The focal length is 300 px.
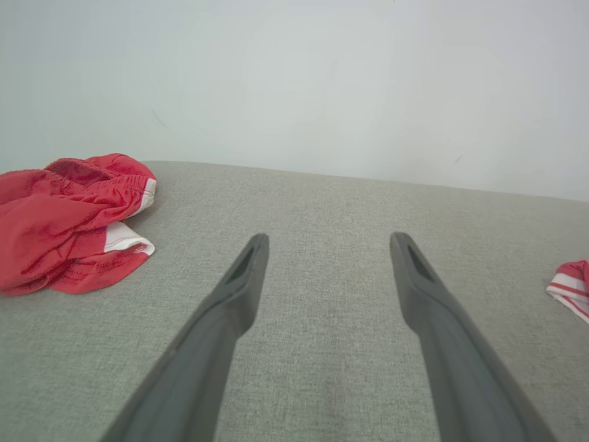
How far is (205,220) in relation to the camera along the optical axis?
0.31 metres

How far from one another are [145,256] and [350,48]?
449 millimetres

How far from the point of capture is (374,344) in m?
0.19

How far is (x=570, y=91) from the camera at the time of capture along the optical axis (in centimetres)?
47.9

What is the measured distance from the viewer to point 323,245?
275 millimetres

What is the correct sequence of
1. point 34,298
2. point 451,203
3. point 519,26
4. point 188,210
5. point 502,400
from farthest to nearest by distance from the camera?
point 519,26 → point 451,203 → point 188,210 → point 34,298 → point 502,400

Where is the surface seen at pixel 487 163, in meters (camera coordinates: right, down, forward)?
(0.384, -0.116, 0.558)

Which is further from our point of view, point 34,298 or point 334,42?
point 334,42

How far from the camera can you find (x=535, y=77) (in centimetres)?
47.6

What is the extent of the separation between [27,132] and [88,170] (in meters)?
0.44

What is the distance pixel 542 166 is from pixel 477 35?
0.29 meters

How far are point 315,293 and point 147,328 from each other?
118 mm

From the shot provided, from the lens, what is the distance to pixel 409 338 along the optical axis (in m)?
0.19

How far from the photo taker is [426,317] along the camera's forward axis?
2.90 inches

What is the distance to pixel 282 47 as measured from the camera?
0.50m

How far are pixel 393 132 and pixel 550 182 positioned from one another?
1.166 feet

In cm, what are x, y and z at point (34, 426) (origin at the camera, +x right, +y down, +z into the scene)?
(-13.9, 11.0, 15.9)

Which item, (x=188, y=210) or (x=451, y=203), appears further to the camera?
(x=451, y=203)

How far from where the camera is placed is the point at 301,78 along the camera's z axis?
20.59 inches

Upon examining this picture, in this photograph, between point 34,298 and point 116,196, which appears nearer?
point 34,298

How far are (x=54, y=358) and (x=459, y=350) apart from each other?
0.23 m

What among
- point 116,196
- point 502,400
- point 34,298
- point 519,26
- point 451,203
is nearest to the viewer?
point 502,400

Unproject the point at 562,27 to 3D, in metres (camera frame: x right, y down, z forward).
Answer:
(0.440, -0.321, 0.438)
